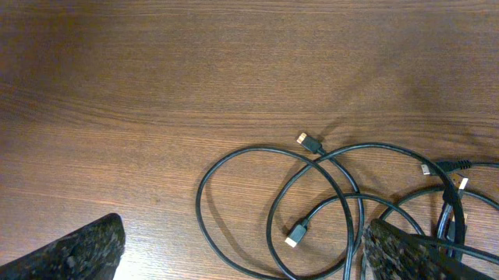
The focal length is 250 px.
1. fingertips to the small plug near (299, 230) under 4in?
No
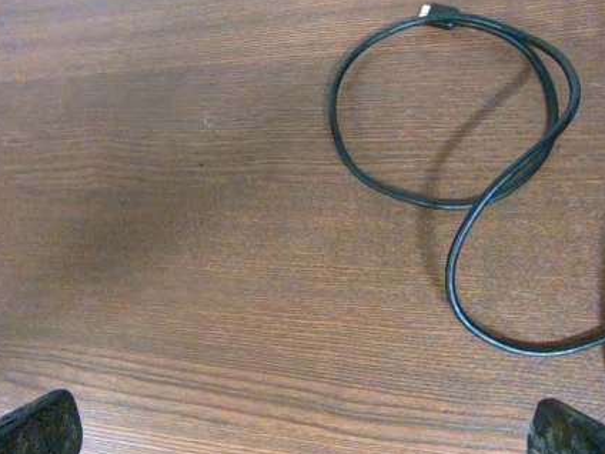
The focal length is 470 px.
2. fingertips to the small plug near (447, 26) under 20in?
Yes
